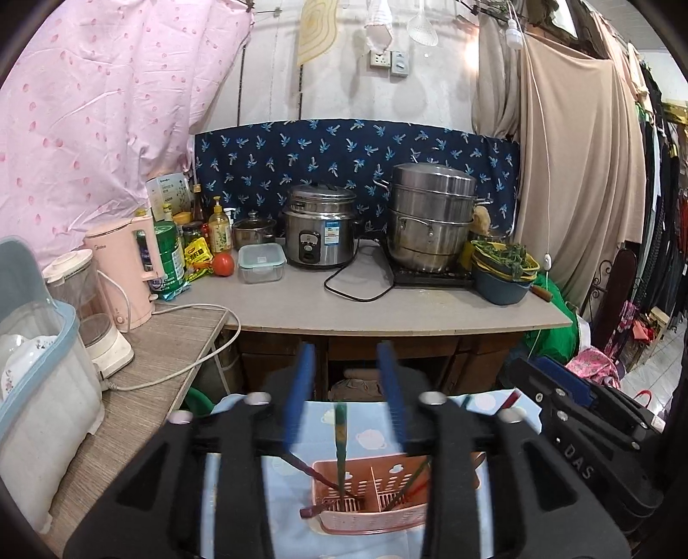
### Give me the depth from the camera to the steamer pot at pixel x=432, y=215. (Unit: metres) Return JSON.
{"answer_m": 0.720}

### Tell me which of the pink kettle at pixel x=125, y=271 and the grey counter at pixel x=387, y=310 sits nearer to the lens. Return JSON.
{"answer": "pink kettle"}

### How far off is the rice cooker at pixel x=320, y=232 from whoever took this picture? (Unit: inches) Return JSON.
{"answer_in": 32.1}

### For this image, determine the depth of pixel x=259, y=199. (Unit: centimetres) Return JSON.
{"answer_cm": 107.9}

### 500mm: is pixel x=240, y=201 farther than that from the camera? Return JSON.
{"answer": true}

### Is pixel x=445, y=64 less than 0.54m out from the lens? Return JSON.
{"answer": false}

